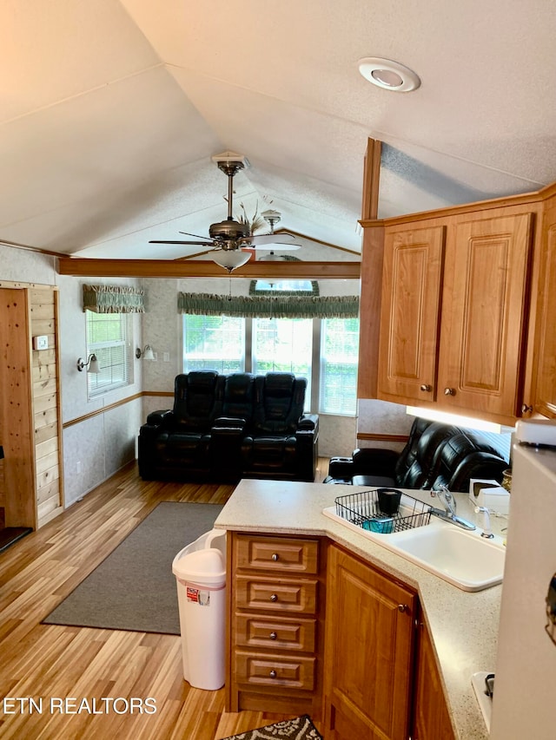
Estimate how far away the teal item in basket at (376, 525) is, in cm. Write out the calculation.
Edge pixels: (362, 525), (394, 525)
Real span ≈ 14.3 cm
Span in the image = 394 - 362 = 32 px
Focal length ≈ 530 px
Depth = focal length × real span / span in the image = 530 × 14.3 / 32 = 236.8 cm
